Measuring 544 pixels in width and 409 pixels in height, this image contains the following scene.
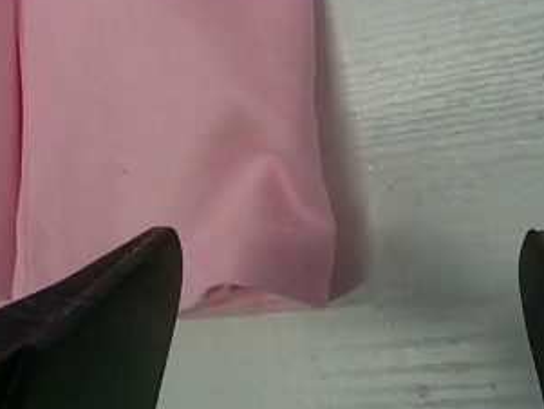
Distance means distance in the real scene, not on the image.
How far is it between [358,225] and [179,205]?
0.193 ft

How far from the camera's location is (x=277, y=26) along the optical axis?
19.5cm

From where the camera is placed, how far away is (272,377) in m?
0.21

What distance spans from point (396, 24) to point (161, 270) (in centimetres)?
8.6

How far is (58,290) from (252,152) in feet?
0.32

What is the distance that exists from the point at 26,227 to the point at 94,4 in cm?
7.9

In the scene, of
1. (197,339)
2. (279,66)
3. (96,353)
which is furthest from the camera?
(197,339)

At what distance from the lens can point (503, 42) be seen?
0.536ft

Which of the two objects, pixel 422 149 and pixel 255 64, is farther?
pixel 255 64

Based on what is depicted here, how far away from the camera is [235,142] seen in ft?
0.68

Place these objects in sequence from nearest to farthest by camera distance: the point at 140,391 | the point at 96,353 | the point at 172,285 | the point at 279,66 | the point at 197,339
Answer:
1. the point at 96,353
2. the point at 140,391
3. the point at 172,285
4. the point at 279,66
5. the point at 197,339

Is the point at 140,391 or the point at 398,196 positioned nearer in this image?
the point at 140,391

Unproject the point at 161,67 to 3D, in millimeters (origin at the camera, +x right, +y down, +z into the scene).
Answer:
(-33, -42, 218)

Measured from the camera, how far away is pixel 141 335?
0.428 ft

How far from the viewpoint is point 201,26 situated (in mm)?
208

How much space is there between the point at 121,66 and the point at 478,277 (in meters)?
0.13

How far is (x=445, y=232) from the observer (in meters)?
0.17

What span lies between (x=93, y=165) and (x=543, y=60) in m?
0.14

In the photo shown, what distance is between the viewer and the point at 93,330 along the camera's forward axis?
10.7cm

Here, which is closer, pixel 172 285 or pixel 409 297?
pixel 172 285

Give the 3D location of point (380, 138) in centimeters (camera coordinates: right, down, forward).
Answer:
(2.8, -1.7, 18.2)

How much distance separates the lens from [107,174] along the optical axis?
0.762ft

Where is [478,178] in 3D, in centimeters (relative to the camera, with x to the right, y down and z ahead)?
(5.0, -0.6, 17.0)
